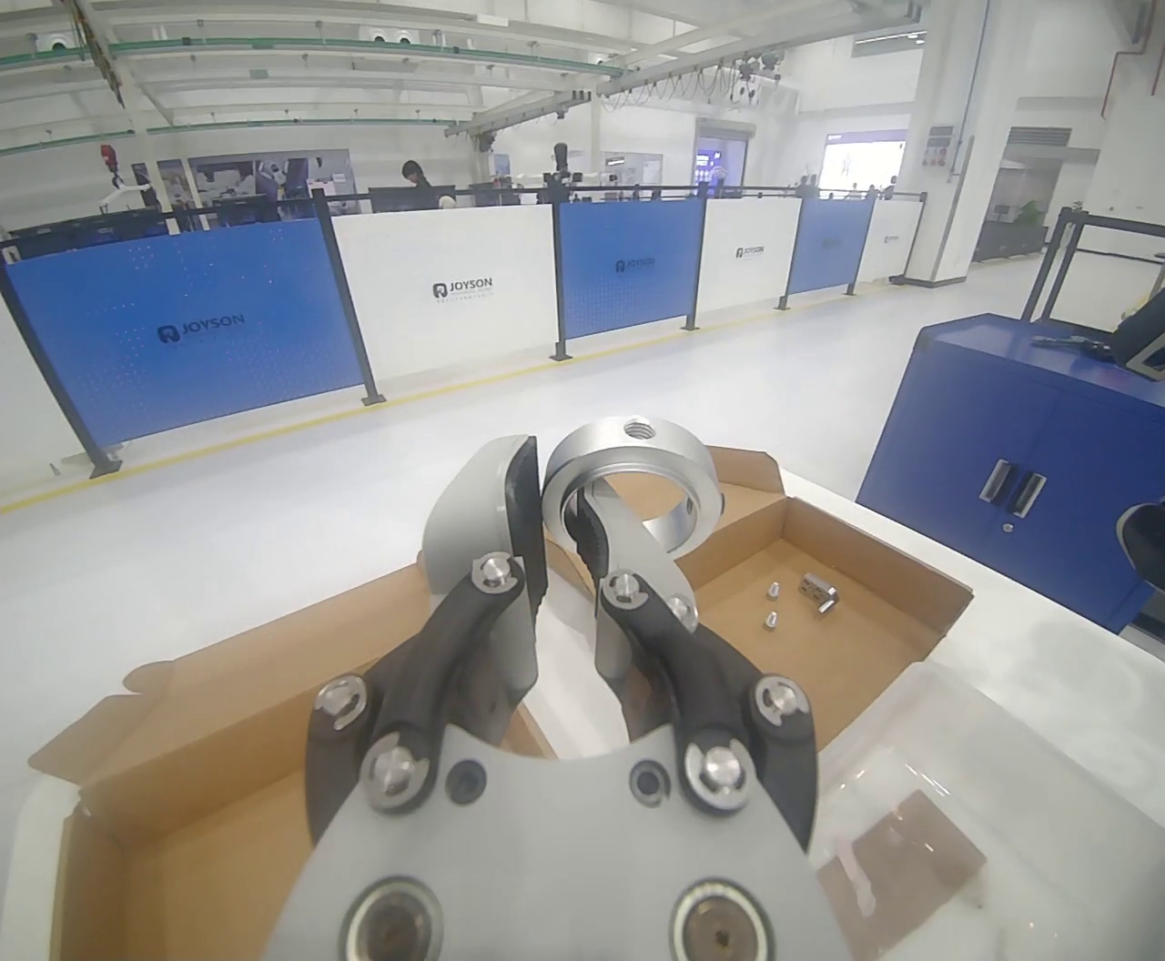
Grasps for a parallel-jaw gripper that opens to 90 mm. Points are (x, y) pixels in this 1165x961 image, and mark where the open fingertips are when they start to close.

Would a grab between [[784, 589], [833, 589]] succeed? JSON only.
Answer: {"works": true}

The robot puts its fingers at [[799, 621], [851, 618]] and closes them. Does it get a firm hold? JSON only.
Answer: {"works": false, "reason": "slips"}

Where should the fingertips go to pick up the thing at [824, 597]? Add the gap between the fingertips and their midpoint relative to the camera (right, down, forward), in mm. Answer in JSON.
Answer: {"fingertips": [[794, 600], [846, 596]], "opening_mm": 62, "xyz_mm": [292, 136, 489]}

